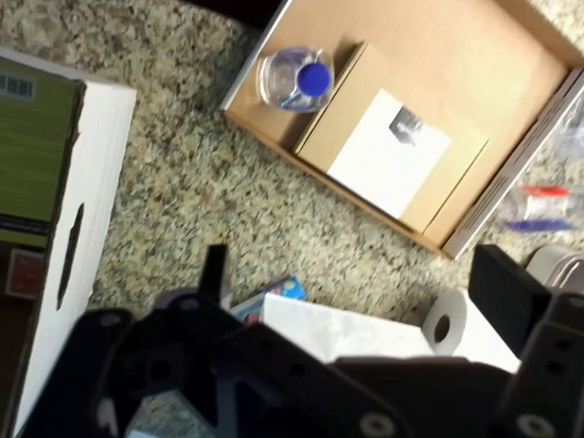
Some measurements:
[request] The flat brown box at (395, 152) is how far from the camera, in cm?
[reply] 61.8
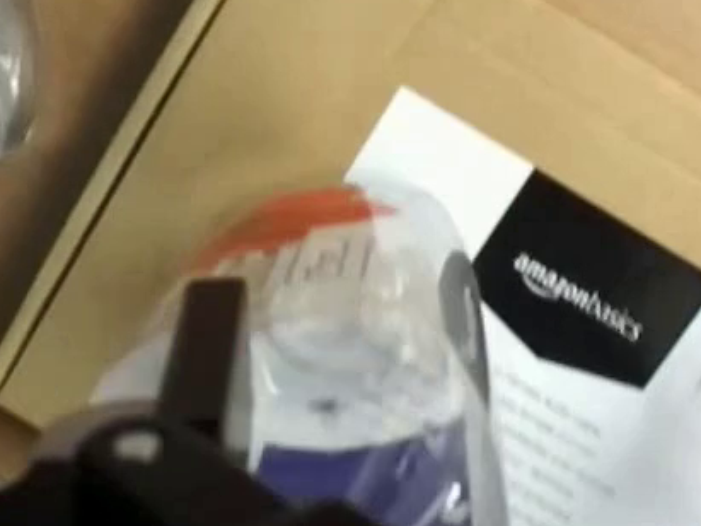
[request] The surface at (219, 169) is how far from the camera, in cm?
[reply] 31.5
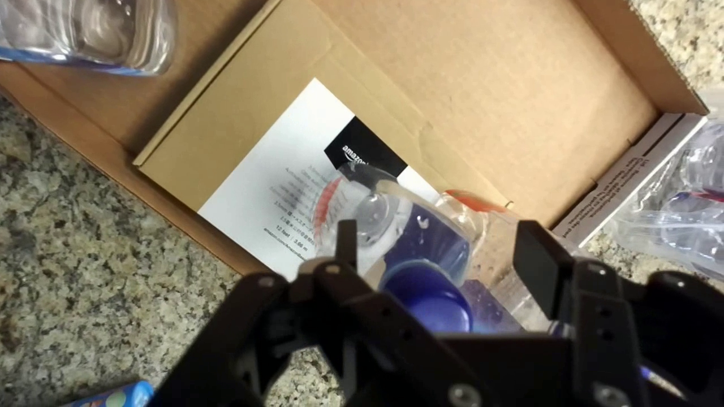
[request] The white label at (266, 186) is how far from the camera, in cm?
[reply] 30.4
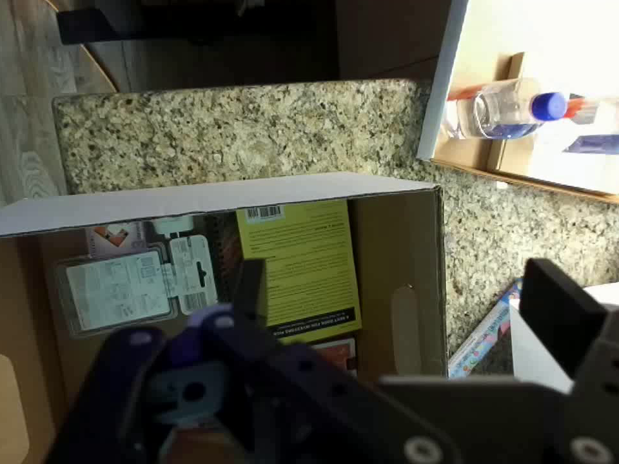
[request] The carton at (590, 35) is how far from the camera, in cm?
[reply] 69.1
